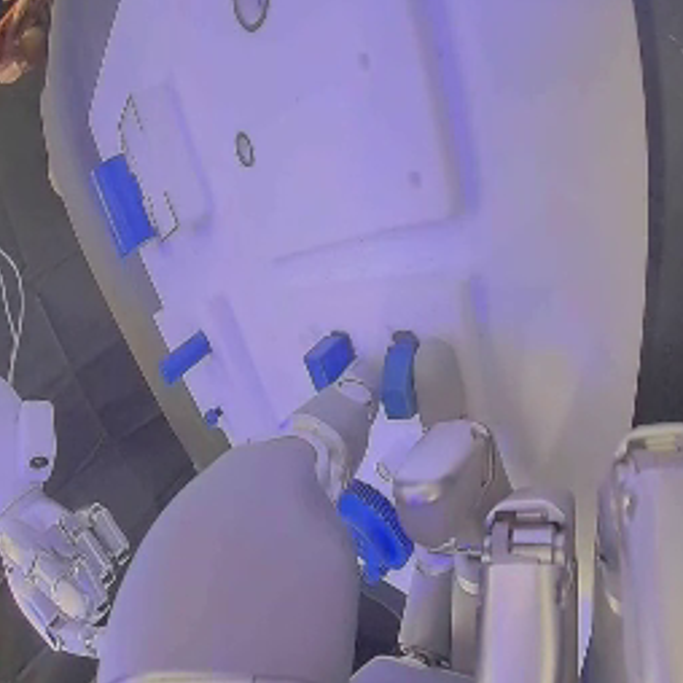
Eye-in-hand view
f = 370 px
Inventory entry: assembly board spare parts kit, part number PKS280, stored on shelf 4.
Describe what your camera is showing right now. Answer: Pale robotic fingers reach over a light-coloured board with several blue parts on it, with another robotic hand at the left and a dark tiled floor beyond.
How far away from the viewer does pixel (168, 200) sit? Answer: 198 millimetres
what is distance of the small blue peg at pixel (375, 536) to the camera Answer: 206 millimetres
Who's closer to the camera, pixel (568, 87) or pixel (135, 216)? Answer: pixel (568, 87)
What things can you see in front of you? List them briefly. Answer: Robotic hands, a pale board, several blue parts, dark floor tiles, a white cable.
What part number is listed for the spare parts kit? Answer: The spare parts kit is listed as part number PKS280.
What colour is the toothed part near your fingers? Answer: The toothed part is blue.
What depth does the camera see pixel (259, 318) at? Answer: 213 millimetres
